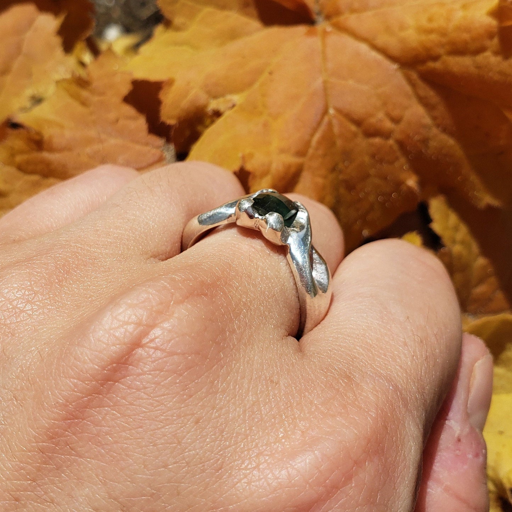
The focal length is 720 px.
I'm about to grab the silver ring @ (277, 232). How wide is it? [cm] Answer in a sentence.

For the silver ring @ (277, 232), the width is 1.9 cm.

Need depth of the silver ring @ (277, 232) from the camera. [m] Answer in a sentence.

In camera coordinates, the silver ring @ (277, 232) has a depth of 0.099 m.

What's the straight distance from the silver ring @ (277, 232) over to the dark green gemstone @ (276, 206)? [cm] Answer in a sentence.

A string stretched from the silver ring @ (277, 232) to the dark green gemstone @ (276, 206) would measure 0.4 cm.

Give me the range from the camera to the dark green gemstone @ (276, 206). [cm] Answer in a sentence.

In this image, the depth of the dark green gemstone @ (276, 206) is roughly 10.0 cm.

